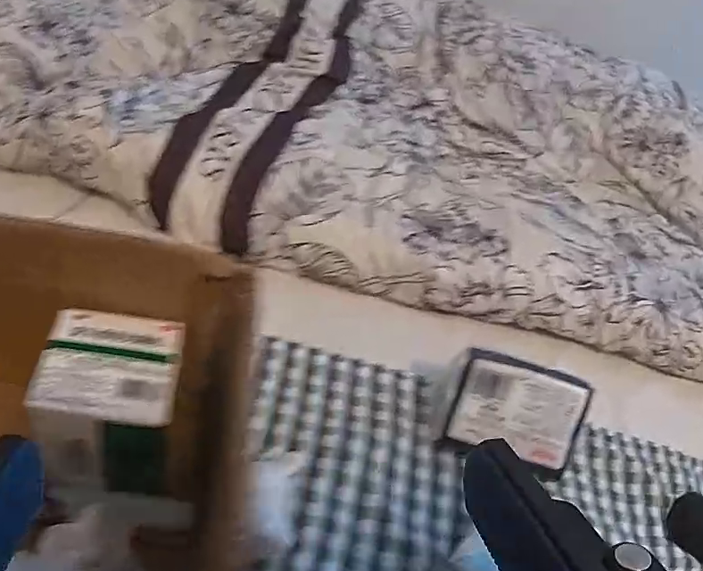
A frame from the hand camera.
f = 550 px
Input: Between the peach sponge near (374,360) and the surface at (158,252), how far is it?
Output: Not in the image.
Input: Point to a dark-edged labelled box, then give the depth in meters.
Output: (515,406), 0.40 m
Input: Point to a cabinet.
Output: Not in frame.
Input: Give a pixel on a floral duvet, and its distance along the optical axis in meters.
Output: (363,107), 0.74 m
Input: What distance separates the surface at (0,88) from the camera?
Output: 0.57 m.
